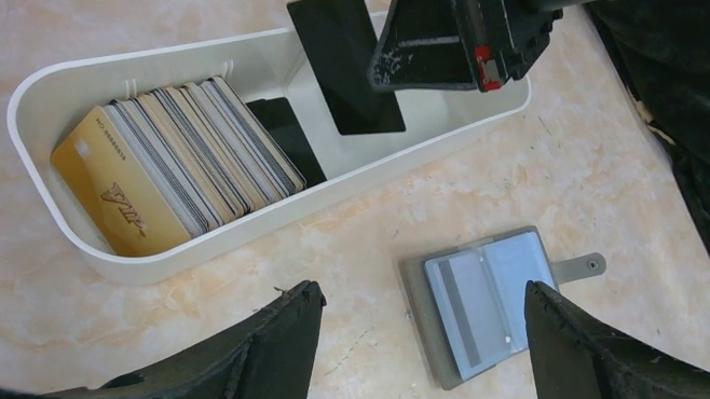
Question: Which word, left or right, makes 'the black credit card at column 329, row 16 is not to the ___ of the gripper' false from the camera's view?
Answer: left

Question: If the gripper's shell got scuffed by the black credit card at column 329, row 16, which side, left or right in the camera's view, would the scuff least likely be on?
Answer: right

